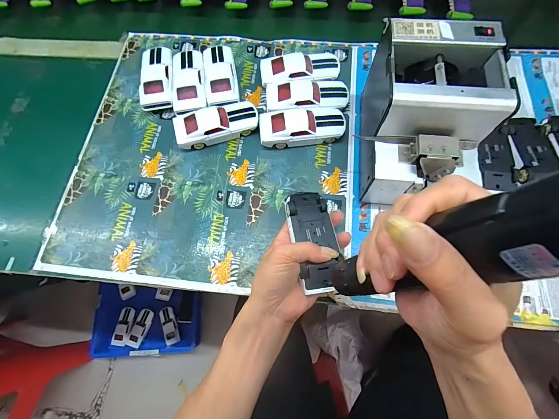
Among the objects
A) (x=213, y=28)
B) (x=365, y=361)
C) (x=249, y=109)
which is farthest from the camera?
(x=365, y=361)

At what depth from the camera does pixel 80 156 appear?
442 mm

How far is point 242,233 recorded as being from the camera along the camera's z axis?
1.274 feet

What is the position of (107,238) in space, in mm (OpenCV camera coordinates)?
(-250, 42, 395)

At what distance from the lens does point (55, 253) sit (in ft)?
1.292

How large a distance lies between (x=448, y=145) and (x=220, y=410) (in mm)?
378

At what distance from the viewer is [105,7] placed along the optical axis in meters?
0.563

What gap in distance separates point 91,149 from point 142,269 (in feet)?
0.747

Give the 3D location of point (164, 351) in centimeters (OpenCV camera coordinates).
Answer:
(-41.2, 51.1, 98.1)

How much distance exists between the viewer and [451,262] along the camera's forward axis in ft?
0.399

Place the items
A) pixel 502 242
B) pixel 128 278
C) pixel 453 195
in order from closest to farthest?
pixel 502 242
pixel 453 195
pixel 128 278

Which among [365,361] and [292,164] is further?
[365,361]

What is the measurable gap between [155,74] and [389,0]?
0.468 metres

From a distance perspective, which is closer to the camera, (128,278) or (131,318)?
(128,278)

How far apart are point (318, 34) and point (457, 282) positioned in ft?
1.952

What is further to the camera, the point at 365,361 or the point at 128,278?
the point at 365,361

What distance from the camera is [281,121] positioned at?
41.0 centimetres

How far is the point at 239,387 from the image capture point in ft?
0.935

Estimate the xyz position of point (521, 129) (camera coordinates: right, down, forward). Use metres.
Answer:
(0.348, -0.115, 0.392)

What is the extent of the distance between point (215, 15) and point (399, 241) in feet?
2.180

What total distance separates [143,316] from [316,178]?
38.72 inches

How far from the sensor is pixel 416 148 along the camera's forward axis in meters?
0.312

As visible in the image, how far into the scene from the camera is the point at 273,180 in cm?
41.4
